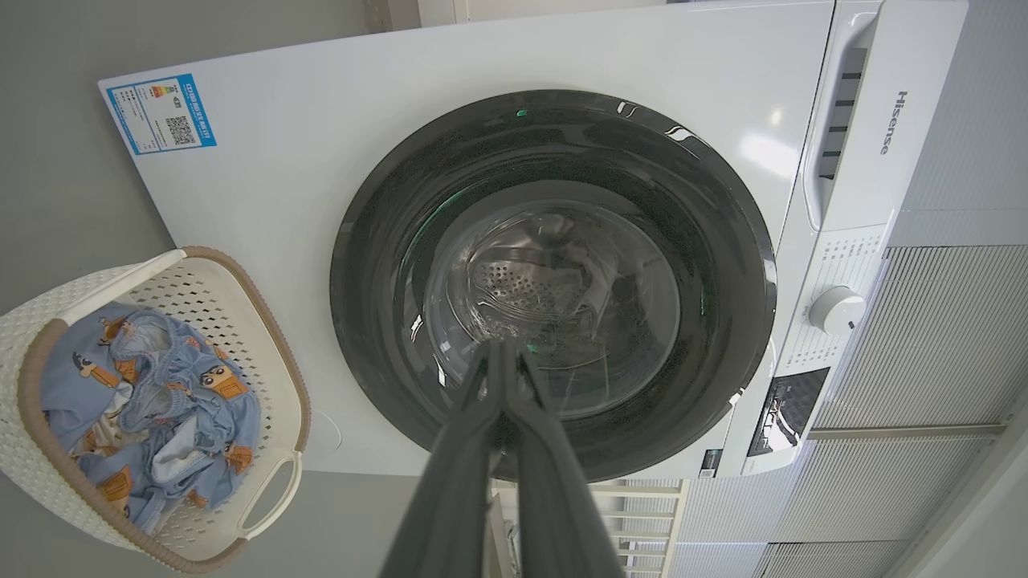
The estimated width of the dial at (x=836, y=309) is 51 mm.
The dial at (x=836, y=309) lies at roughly 410 mm from the camera.
